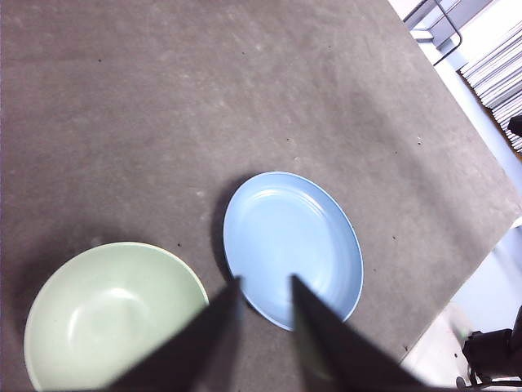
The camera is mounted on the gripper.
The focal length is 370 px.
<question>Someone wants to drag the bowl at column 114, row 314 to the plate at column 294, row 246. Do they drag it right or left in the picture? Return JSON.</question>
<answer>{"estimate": "right"}</answer>
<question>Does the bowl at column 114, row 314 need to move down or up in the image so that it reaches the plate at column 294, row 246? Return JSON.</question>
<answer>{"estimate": "up"}</answer>
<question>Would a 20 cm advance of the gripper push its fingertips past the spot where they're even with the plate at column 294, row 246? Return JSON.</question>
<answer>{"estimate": false}</answer>
